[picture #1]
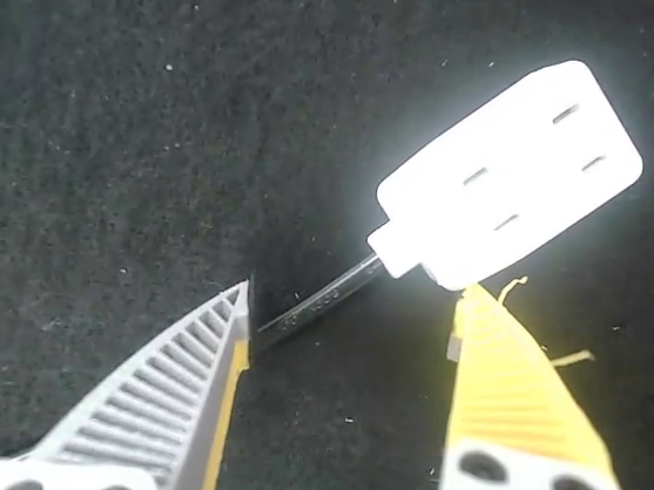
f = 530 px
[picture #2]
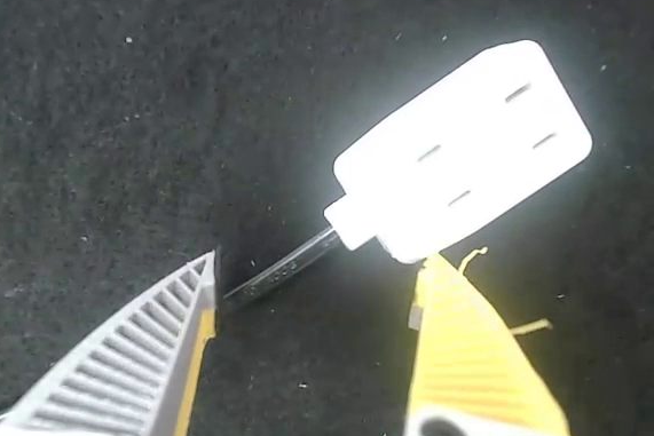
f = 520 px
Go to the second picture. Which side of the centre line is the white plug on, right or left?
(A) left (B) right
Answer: B
